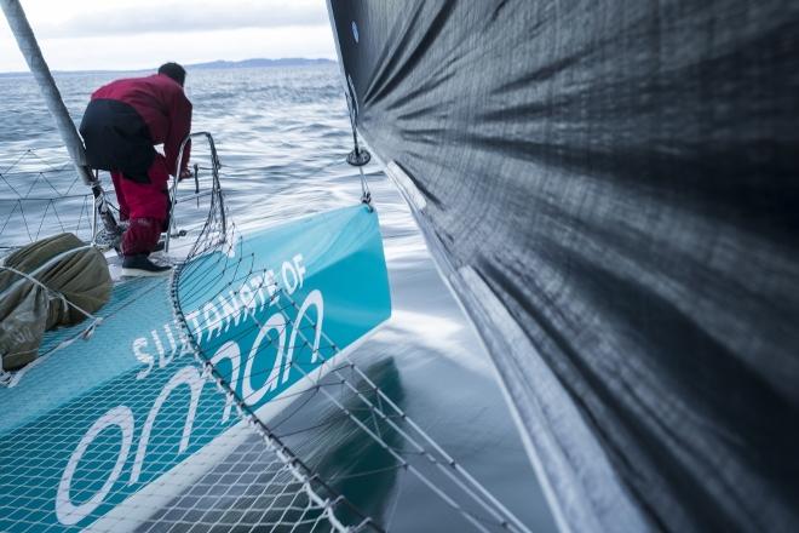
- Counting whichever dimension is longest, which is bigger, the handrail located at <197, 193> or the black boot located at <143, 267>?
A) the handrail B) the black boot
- A
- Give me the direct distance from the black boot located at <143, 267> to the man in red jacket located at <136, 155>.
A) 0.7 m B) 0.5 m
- A
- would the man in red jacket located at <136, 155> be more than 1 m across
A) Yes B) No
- B
